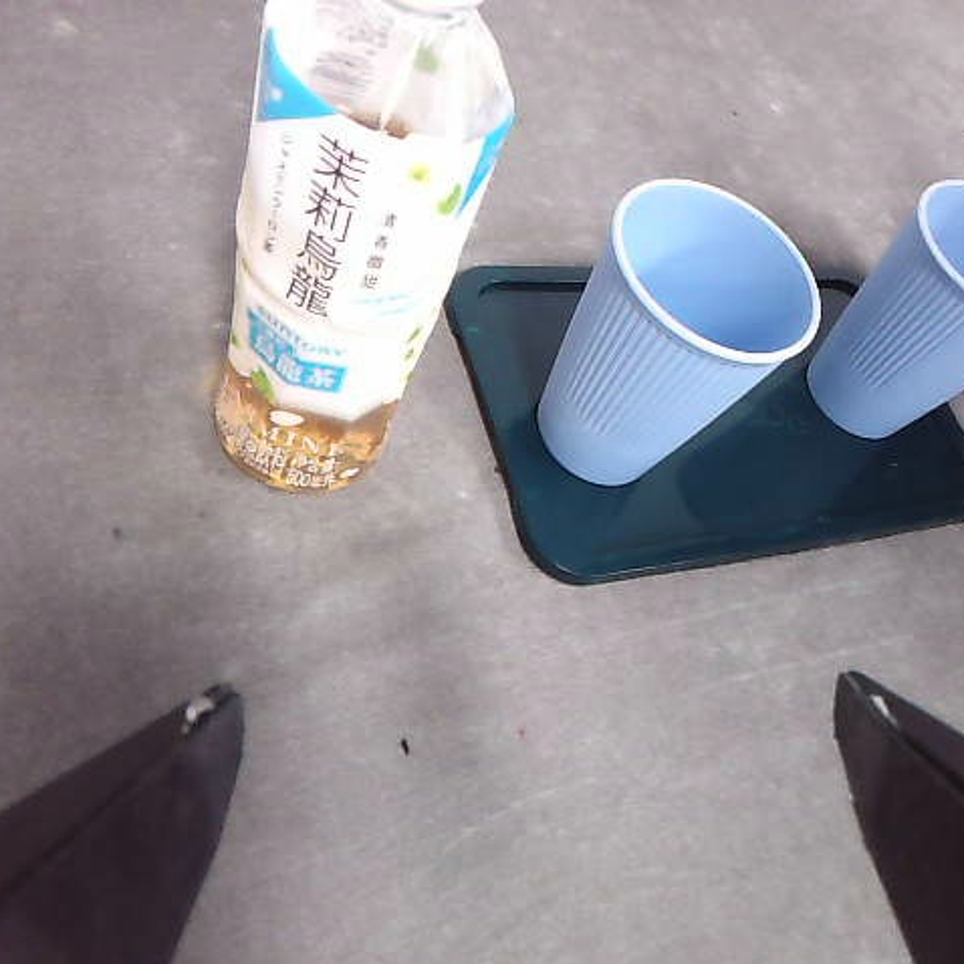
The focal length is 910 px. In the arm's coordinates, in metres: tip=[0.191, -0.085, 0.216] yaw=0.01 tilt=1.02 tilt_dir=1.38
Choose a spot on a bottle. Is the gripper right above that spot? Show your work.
Bottle: at (380, 126)
Spot straight below the gripper: (341, 954)
Gap right in the image ~ -0.035 m (measured in the arm's xy plane; from this camera angle, the point appears right of the landing spot)
Gap up in the image ~ 0.149 m
Image right, in the arm's axes = (cos(yaw), sin(yaw)) = (cos(0.01), sin(0.01)) = (1.000, 0.010)
Image up, in the arm's axes = (-sin(yaw), cos(yaw)) = (-0.010, 1.000)
Move = gap right * image right + gap up * image up = -0.035 * (1.000, 0.010) + 0.149 * (-0.010, 1.000) = (-0.036, 0.149) m
New position = tip + move = (0.191, -0.085) + (-0.036, 0.149) = (0.155, 0.064) m
Distance to move = sqrt((-0.036)**2 + 0.149**2) = 0.153 m
Lined up (within 0.02 m)? 0.153 >= 0.02, so no
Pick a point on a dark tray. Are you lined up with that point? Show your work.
Dark tray: at (771, 483)
Spot straight below the gripper: (341, 954)
Gap right in the image ~ 0.174 m
Gap up in the image ~ 0.207 m
Image right, in the arm's axes = (cos(yaw), sin(yaw)) = (cos(0.01), sin(0.01)) = (1.000, 0.010)
Image up, in the arm's axes = (-sin(yaw), cos(yaw)) = (-0.010, 1.000)
Move = gap right * image right + gap up * image up = 0.174 * (1.000, 0.010) + 0.207 * (-0.010, 1.000) = (0.172, 0.209) m
New position = tip + move = (0.191, -0.085) + (0.172, 0.209) = (0.363, 0.124) m
Distance to move = sqrt(0.172**2 + 0.209**2) = 0.271 m
Lined up (within 0.02 m)? 0.271 >= 0.02, so no
